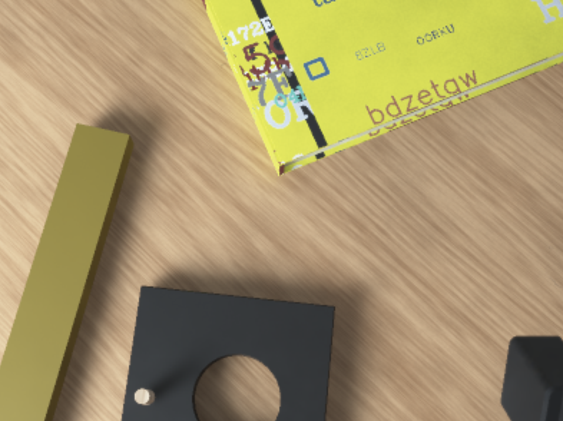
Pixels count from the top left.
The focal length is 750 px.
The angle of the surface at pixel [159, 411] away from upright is 89°.
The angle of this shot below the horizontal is 75°.
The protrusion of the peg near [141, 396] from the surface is 12 mm.
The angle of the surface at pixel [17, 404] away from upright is 90°.
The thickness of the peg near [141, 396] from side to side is 5 mm.
